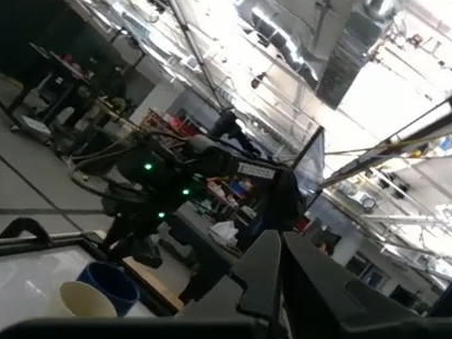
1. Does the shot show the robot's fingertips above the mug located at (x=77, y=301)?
Yes.
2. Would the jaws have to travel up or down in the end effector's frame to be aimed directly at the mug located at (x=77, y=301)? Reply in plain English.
In the gripper frame, pointing straight at the mug located at (x=77, y=301) requires the gripper to move down.
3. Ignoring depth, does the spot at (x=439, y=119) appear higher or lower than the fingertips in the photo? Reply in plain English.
The spot at (x=439, y=119) is higher in the photo.
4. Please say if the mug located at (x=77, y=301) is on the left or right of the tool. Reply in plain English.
To grasp the mug located at (x=77, y=301), the jaws have to slide left.
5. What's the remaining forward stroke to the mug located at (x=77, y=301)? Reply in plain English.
Ignoring sideways offset, the mug located at (x=77, y=301) is ahead of the fingertips along the tool axis by 0.256 m.
